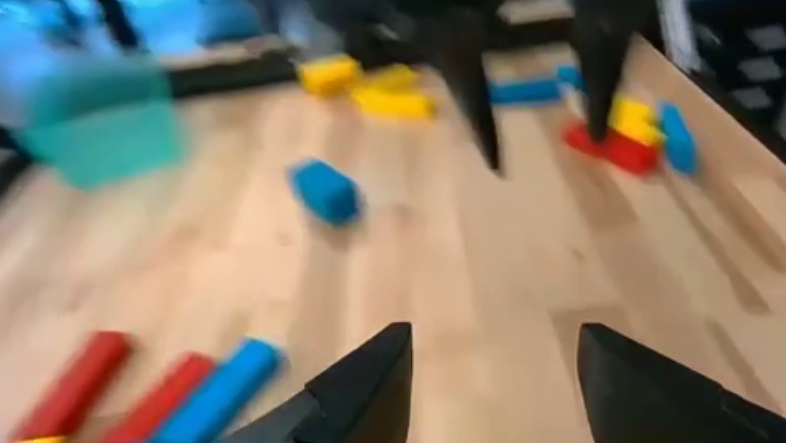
You're looking through the wrist camera. How would you move to aim straight at the blue block located at [197, 422]? (Unit: cm) Leave out the unit. Use signs: + is left and down.

(+15.0, +12.7)

You're looking through the wrist camera. How would you move to aim straight at the red block located at [57, 416]? (Unit: cm) Leave out the unit. Positive means left and down.

(+23.8, +13.2)

how far do the fingers have to go forward to get to the blue block located at [197, 422]
(Unit: cm) Leave out the unit.

13.9

How far ahead, along the approach direction, is the red block located at [57, 416] from the gripper fingers? (Unit: cm) Leave out the unit.

15.1

